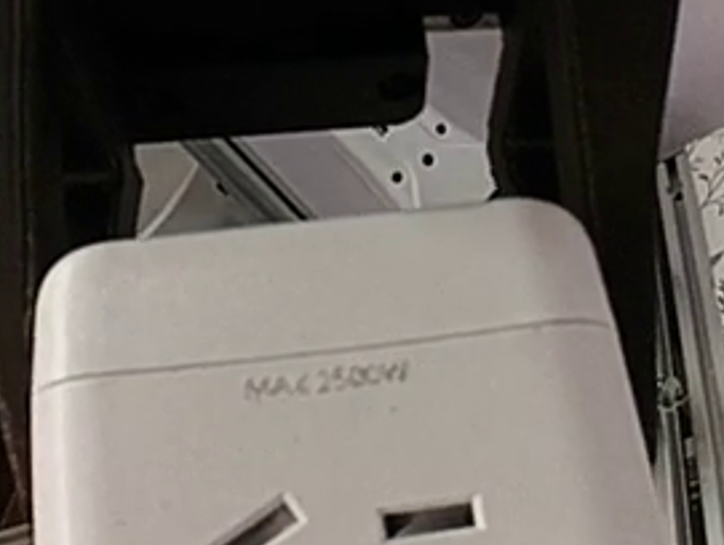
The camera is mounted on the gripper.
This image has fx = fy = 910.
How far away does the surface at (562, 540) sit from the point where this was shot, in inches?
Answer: Approx. 2.8 inches
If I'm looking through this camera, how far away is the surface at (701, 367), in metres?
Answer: Approx. 0.502 metres
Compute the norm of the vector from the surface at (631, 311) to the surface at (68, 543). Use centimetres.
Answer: Approx. 6.1 centimetres
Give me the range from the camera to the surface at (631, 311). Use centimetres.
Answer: Approx. 9.4 centimetres
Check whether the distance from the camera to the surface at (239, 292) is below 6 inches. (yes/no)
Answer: Yes
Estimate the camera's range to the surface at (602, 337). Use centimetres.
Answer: Approx. 7.9 centimetres
